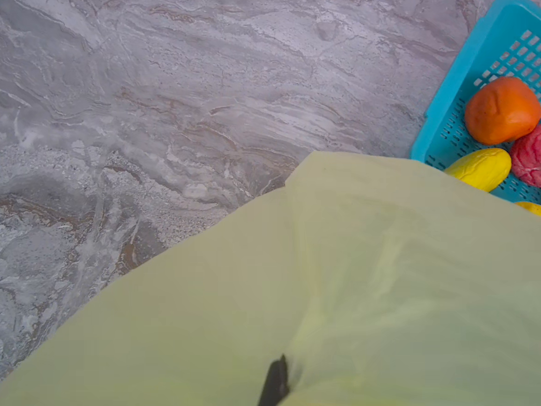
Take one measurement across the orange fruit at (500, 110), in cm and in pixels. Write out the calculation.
True size ≈ 6.7 cm
Opposite edges: (486, 85), (516, 138)
Apparent size = √((516 − 486)² + (138 − 85)²) = 61 px
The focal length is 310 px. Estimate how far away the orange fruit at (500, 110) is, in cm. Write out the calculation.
Depth = focal length × true size / apparent size = 310 × 6.7 / 61 = 34.0 cm
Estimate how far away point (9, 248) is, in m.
0.284
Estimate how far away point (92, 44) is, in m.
0.351
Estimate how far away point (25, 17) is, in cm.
34.5
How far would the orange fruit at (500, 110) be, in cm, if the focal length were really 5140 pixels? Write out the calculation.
Depth = focal length × true size / apparent size = 5140 × 6.7 / 61 = 564.6 cm
